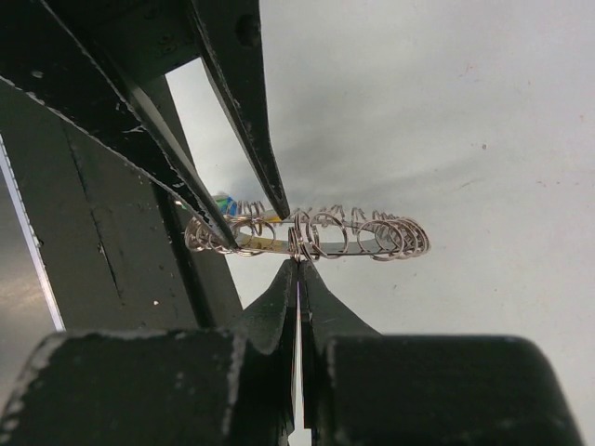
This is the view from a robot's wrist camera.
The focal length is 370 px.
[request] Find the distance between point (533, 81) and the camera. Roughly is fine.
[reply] It's roughly 0.31 metres from the lens.
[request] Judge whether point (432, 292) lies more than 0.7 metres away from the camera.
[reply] no
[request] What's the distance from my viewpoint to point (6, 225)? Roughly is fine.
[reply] About 0.33 metres.
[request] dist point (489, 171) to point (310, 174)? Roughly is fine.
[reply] Approximately 0.16 metres.
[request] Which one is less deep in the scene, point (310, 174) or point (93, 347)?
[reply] Point (93, 347) is closer to the camera.
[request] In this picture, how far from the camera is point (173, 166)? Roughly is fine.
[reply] Approximately 0.12 metres.
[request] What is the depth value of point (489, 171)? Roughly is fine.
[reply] Depth: 0.32 metres.
